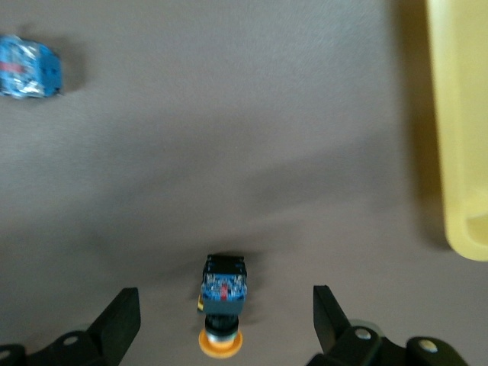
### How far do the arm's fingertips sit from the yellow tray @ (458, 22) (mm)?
Roughly 238 millimeters.

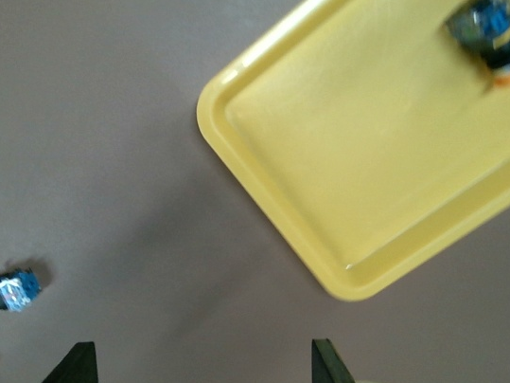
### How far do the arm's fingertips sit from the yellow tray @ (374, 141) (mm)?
Roughly 275 millimeters.

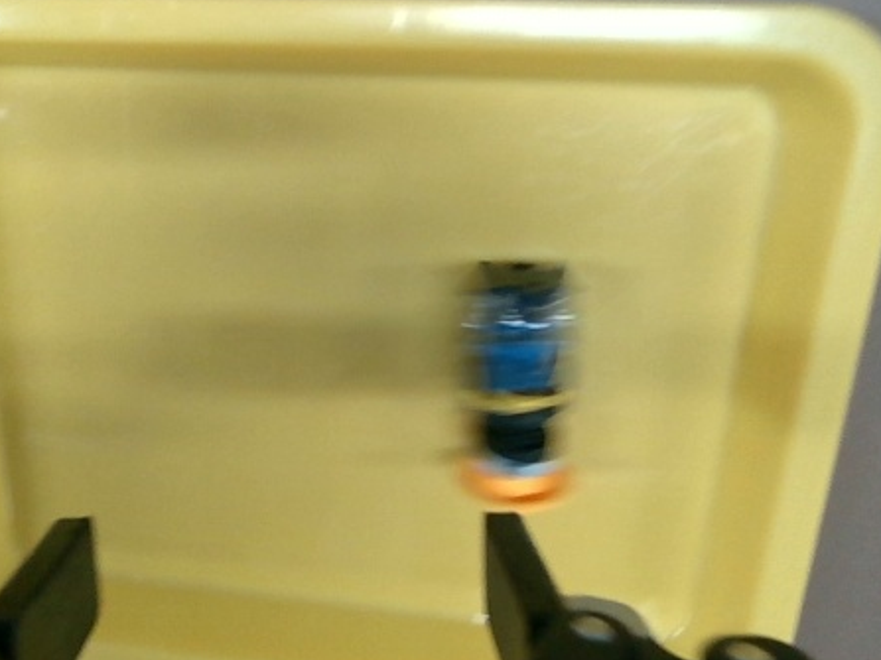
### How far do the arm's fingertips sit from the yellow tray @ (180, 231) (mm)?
Roughly 145 millimeters.

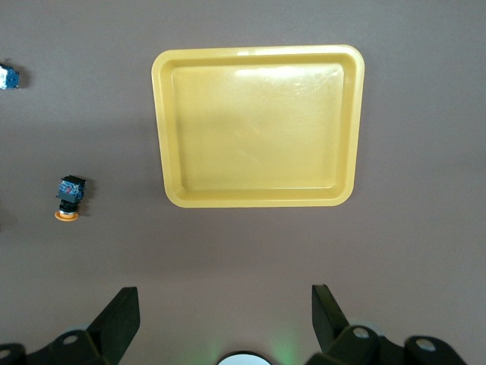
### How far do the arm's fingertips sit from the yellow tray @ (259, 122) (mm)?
Roughly 381 millimeters.

